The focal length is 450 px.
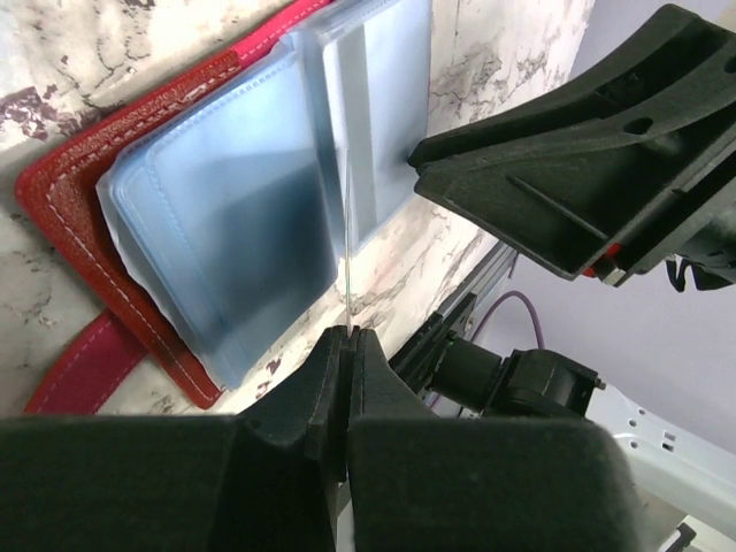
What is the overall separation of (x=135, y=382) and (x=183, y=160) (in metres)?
0.070

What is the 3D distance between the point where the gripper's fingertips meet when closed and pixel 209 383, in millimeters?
51

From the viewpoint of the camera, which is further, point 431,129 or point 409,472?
point 431,129

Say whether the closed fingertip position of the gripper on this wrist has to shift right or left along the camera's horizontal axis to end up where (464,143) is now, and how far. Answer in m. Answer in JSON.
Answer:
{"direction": "right", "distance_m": 0.045}

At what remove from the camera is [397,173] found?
0.640 feet

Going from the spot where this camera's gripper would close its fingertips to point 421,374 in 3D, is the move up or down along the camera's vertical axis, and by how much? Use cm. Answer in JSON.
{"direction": "down", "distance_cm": 6.8}

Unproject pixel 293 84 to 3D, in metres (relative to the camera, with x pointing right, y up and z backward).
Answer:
(-0.021, 0.054, -0.122)

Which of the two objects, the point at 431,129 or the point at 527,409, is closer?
the point at 431,129

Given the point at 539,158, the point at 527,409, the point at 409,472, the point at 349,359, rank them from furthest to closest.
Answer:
the point at 527,409 > the point at 539,158 > the point at 349,359 > the point at 409,472

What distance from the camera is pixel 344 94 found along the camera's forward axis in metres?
0.142

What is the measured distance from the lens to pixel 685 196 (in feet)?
0.573

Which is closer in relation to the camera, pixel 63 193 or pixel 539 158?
pixel 63 193

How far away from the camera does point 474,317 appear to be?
1.810 feet

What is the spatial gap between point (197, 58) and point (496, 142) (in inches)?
4.98

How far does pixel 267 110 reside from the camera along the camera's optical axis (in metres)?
0.118

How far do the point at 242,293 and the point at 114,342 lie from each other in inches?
1.48

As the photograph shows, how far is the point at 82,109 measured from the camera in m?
0.089

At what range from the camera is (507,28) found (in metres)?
0.287

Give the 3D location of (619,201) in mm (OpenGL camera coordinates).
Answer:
(100, 32, -181)

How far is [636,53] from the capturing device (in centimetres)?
18.0

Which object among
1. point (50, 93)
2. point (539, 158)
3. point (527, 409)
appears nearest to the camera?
point (50, 93)

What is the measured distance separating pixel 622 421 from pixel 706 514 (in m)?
0.091

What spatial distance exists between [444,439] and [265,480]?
0.023 meters

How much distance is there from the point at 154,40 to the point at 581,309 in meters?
0.709

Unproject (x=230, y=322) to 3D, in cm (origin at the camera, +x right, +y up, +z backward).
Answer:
(-4.4, -1.3, -14.0)

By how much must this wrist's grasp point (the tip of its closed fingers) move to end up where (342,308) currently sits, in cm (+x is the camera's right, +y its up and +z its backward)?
(-0.9, 0.5, -8.8)

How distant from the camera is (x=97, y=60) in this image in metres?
0.088
